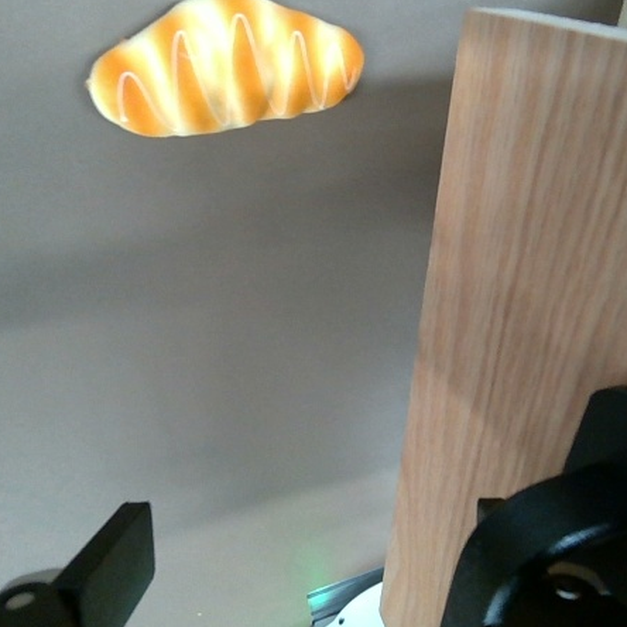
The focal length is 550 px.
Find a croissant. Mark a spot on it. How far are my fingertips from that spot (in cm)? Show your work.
Where the fingertips would meet: pixel (309, 483), depth ≈ 16.3 cm
Croissant: pixel (230, 60), depth ≈ 25.2 cm
Ahead = object depth - fingertip depth = 25.2 - 16.3 = 8.9 cm
Right of the fingertips ≈ -4.3 cm
Down from the fingertips ≈ -16.7 cm
Straight-line distance = √(ahead² + right² + down²) = √(8.9² + (-4.3)² + (-16.7)²) = 19.4 cm
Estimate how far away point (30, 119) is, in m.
0.27
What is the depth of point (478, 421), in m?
0.18
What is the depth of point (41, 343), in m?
0.34
